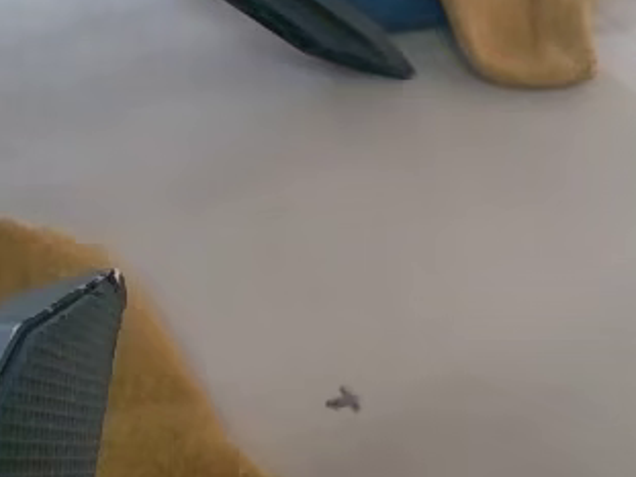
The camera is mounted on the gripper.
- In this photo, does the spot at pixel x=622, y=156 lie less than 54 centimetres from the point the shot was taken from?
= Yes.
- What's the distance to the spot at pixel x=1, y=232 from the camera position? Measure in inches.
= 8
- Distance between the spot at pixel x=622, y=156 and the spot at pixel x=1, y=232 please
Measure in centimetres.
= 21
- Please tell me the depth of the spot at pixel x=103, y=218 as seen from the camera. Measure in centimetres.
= 24
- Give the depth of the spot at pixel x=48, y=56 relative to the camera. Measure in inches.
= 11
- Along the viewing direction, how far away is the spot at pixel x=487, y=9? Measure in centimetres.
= 31
